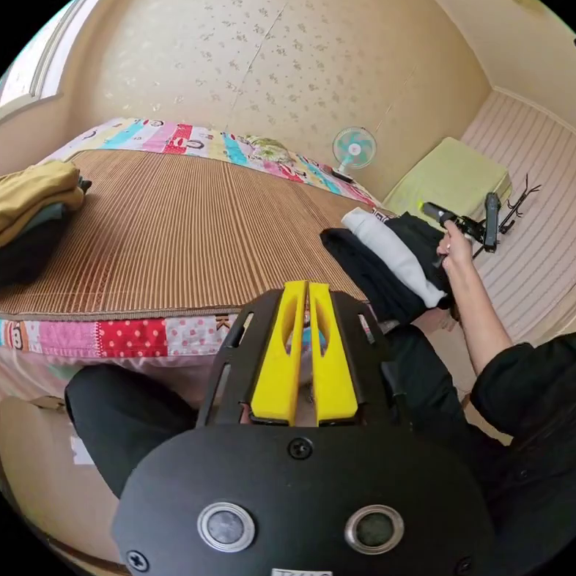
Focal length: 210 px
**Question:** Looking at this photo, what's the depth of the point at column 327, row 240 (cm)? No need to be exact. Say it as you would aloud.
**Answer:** Sixty-six centimetres.

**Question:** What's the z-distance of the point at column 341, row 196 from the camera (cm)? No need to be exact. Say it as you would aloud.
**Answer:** One hundred twenty-three centimetres.

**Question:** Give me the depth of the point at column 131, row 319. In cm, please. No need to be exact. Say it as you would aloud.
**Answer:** Twenty-eight centimetres.

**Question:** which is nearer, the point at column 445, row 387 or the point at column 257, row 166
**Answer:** The point at column 445, row 387.

